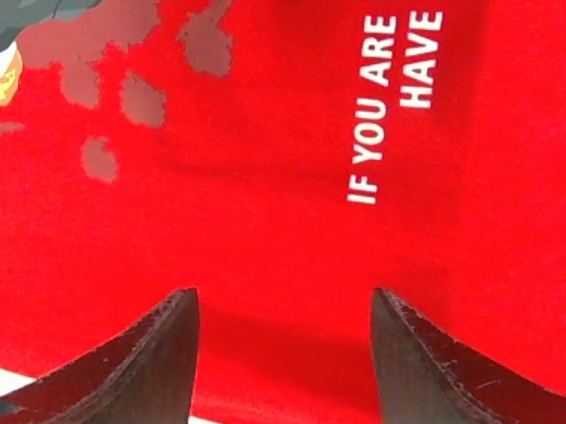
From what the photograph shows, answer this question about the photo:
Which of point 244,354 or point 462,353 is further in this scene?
point 244,354

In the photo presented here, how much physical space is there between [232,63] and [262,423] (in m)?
0.136

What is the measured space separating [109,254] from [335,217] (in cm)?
9.0

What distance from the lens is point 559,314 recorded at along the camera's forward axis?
6.88 inches

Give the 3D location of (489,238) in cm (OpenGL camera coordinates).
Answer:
(6.2, -0.8, -17.4)

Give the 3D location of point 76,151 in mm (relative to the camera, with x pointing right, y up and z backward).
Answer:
(-74, 21, -210)

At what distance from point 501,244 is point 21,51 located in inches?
6.75

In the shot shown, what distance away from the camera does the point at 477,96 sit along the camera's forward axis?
0.535ft

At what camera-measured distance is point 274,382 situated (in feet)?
0.706

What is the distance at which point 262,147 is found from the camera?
0.616 ft

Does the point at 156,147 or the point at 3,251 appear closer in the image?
the point at 156,147

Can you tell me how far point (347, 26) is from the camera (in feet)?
0.552

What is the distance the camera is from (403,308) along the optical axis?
0.414 feet

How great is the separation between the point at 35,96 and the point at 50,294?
0.261 feet

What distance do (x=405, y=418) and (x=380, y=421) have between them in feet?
0.367

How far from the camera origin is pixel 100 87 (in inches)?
7.84

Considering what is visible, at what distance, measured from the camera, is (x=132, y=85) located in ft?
0.640

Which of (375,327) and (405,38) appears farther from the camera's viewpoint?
(405,38)

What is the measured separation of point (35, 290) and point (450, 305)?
163 millimetres

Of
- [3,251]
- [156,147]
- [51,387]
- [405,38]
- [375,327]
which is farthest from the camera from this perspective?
[3,251]

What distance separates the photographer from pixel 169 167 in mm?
201

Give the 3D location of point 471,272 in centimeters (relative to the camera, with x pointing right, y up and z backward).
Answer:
(5.8, -1.9, -18.0)

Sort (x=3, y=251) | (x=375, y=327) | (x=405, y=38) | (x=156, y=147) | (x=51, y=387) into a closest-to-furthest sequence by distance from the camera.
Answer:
1. (x=51, y=387)
2. (x=375, y=327)
3. (x=405, y=38)
4. (x=156, y=147)
5. (x=3, y=251)
